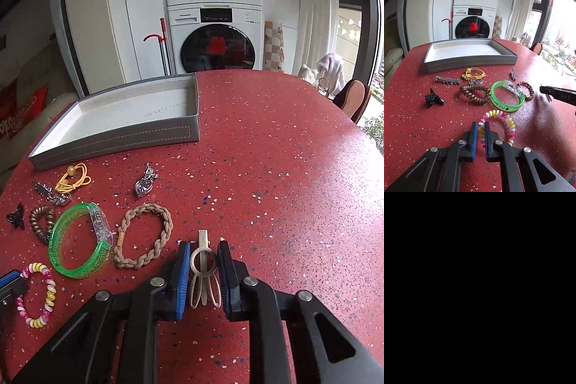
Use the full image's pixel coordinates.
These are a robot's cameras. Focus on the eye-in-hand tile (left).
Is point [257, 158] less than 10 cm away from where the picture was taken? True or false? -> false
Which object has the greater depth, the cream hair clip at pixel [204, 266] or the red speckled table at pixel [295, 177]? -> the red speckled table
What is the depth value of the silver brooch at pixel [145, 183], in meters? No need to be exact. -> 0.18 m
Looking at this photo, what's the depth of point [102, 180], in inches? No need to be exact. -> 8 in
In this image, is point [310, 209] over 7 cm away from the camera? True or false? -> true
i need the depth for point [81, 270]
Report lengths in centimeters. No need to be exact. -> 12 cm
